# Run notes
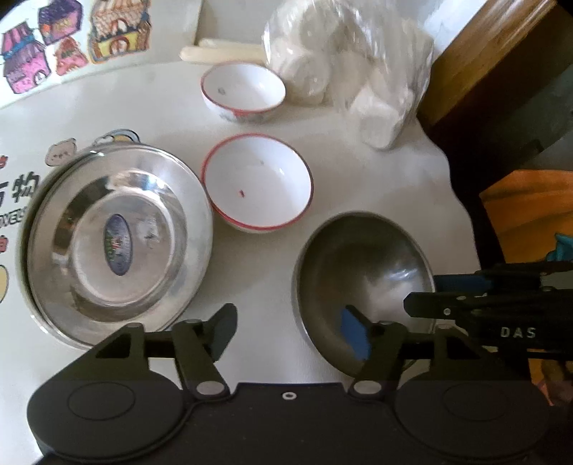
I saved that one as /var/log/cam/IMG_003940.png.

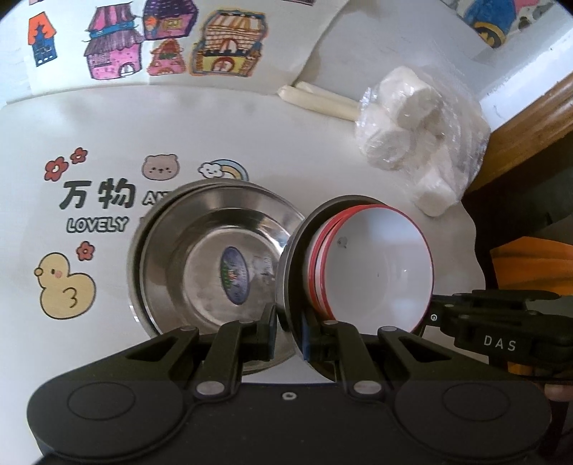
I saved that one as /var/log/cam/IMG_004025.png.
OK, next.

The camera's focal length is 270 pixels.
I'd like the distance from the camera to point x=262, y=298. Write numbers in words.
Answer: Twenty-four centimetres.
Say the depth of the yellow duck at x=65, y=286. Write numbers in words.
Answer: Eighteen centimetres.
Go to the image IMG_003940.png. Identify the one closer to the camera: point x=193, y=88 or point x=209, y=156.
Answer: Point x=209, y=156.
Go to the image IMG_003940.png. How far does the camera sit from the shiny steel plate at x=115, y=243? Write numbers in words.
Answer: Eighteen centimetres.
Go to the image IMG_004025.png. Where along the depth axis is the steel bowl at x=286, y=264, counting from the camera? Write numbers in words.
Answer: Fourteen centimetres.
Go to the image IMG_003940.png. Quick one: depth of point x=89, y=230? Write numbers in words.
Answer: Eighteen centimetres.
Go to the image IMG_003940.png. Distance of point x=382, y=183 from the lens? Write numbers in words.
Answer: Thirty centimetres.
